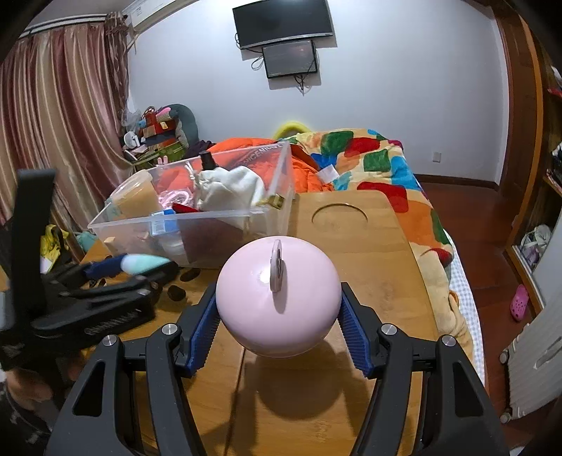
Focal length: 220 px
From the camera, how far is the spot at pixel (405, 130) (centimetres)? Round it. Return JSON.
=> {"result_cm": 143}
How far into the scene is the spot at pixel (347, 170), counting from the camera (centimetres)? Round it. Return JSON.
=> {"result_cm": 72}
What depth would a depth sensor at the camera report for the spot at pixel (130, 109) (centimetres)? Round it. Return JSON.
=> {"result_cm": 163}
Given the spot at pixel (426, 255) and the spot at pixel (233, 293), return the one closer to the camera. Return JSON.
=> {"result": "spot at pixel (233, 293)"}
Tell me how far into the scene the spot at pixel (400, 310) sits, measured from the camera. Use centimetres. Round it. Return JSON.
=> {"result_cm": 15}
